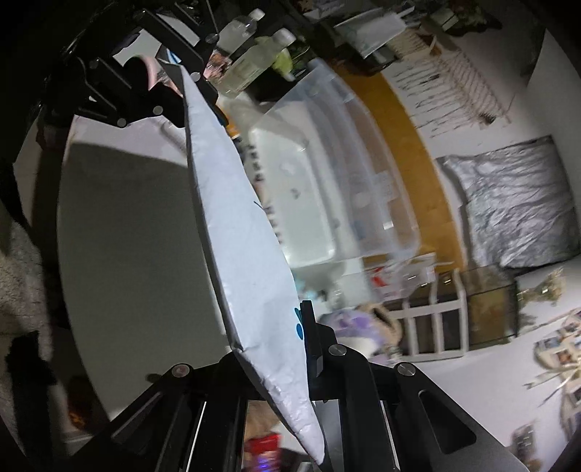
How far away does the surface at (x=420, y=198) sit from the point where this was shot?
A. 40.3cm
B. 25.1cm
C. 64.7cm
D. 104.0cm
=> D
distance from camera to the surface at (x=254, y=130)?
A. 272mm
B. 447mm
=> B
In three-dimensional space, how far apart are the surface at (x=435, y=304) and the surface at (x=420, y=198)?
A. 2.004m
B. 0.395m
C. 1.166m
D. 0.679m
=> D
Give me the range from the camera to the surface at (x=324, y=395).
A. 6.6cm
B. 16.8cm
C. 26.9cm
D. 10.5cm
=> A
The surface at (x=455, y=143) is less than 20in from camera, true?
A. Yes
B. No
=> B
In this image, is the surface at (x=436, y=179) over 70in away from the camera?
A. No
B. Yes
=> A
